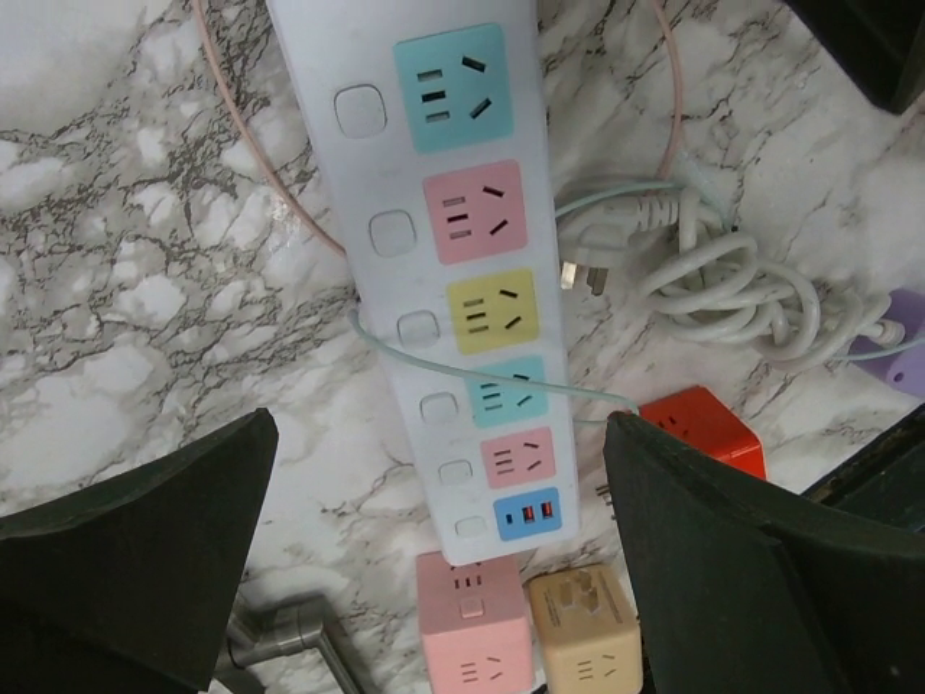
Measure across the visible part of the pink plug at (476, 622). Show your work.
Physical size ≈ 5.8 cm
Edges: (419, 626), (527, 620)
Size in the image = √((527 − 419)² + (626 − 620)²) = 108 px
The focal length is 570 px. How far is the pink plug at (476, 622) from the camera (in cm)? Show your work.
Depth = focal length × physical size / size in the image = 570 × 5.8 / 108 = 30.6 cm
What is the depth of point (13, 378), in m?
0.27
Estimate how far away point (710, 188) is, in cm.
27.5
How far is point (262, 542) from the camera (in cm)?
33.1
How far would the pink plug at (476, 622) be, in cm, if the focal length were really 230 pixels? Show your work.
Depth = focal length × physical size / size in the image = 230 × 5.8 / 108 = 12.4 cm
